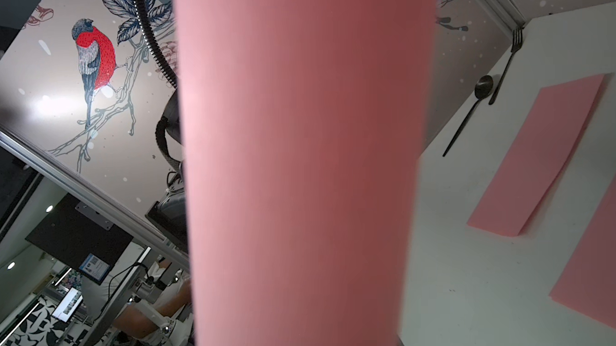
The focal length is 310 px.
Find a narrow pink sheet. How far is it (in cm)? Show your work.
Location: (544, 143)
Edge pixels: (494, 233), (579, 79)
Size in pixels = sqrt((579 - 494)^2 + (233 - 79)^2) = 176 px
Physical size ≈ 30.5 cm
Distance from the camera = focal length * physical size / size in pixels = 310 * 30.5 / 176 = 53.7 cm
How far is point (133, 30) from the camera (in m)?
0.763
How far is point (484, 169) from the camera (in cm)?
60.0
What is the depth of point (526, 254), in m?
0.446
